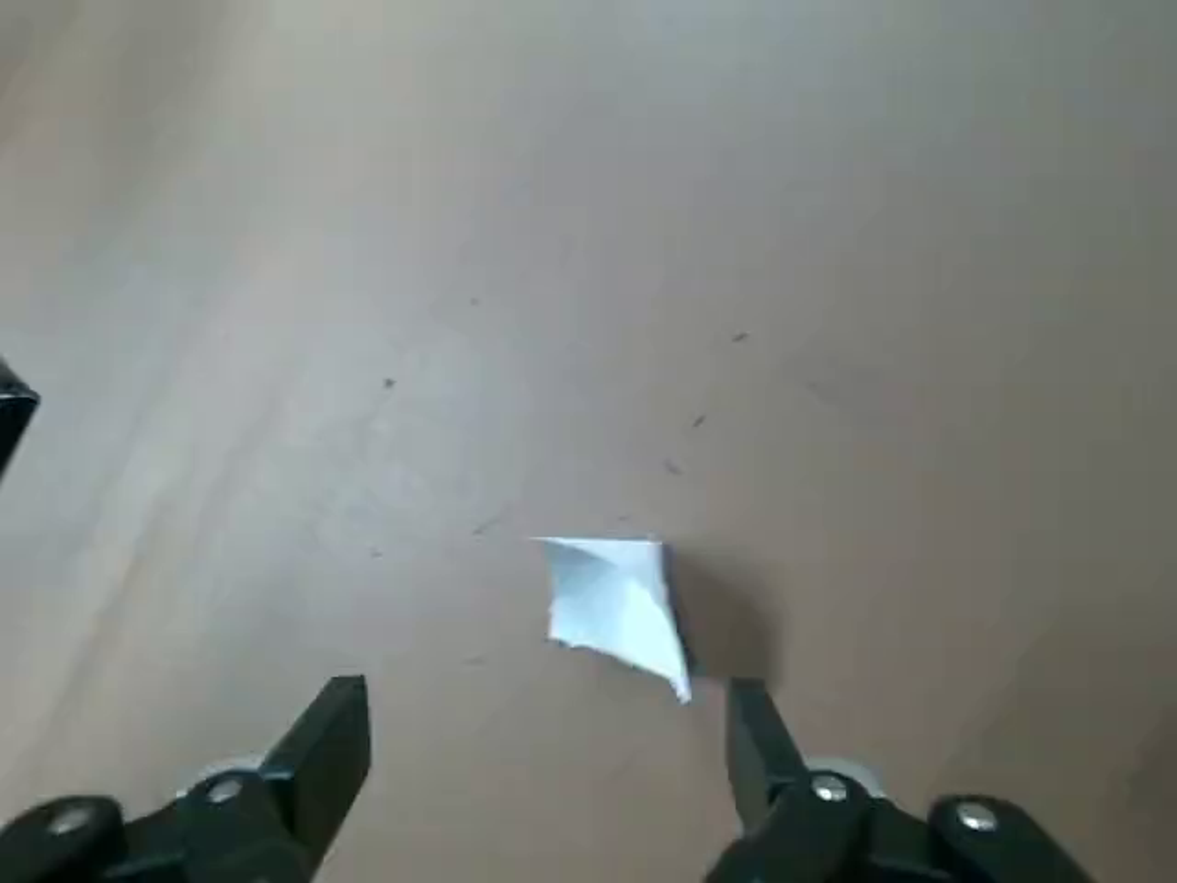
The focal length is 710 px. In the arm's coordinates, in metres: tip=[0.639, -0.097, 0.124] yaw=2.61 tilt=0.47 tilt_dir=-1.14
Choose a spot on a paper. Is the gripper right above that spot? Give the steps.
Paper: at (611, 596)
Spot straight below the gripper: (673, 641)
Offset right in the picture: about -0.029 m
Offset up in the picture: about 0.013 m
Picture right, in the arm's axes = (cos(yaw), sin(yaw)) = (cos(2.61), sin(2.61)) = (-0.862, 0.507)
Picture up, in the arm's axes = (-sin(yaw), cos(yaw)) = (-0.507, -0.862)
Move = offset right * picture right + offset up * picture up = -0.029 * (-0.862, 0.507) + 0.013 * (-0.507, -0.862) = (0.018, -0.026) m
New position = tip + move = (0.639, -0.097) + (0.018, -0.026) = (0.657, -0.123) m
Distance to move = sqrt(0.018^2 + (-0.026)^2) = 0.032 m
Lined up (within 0.02 m)? 0.032 >= 0.02, so no
